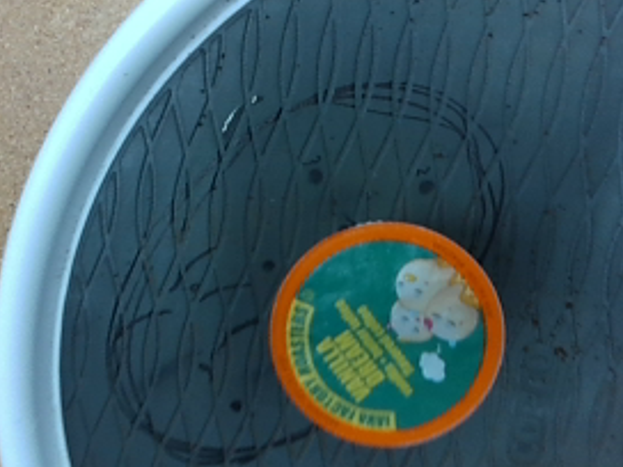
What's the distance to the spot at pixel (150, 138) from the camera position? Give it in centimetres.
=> about 19.1 centimetres
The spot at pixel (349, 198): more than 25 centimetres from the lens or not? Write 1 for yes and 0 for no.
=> 0
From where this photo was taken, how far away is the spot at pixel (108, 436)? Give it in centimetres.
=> about 20.9 centimetres
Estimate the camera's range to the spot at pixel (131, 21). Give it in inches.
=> about 7.0 inches
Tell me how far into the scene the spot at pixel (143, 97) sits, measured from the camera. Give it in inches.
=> about 7.4 inches
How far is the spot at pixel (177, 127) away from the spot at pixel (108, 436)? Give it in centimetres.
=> about 9.3 centimetres
